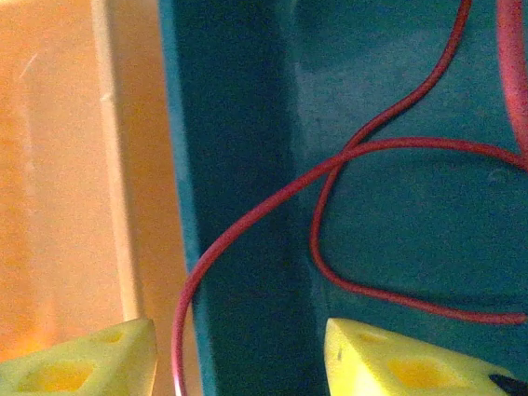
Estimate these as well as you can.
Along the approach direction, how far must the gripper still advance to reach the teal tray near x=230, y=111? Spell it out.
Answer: Fifty-two millimetres
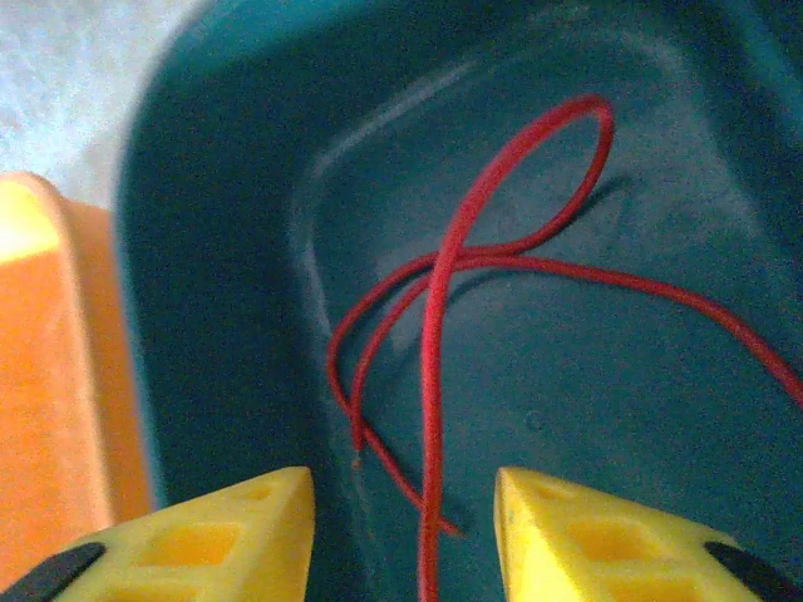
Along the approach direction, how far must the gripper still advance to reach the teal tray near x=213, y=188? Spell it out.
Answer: Eighty-seven millimetres
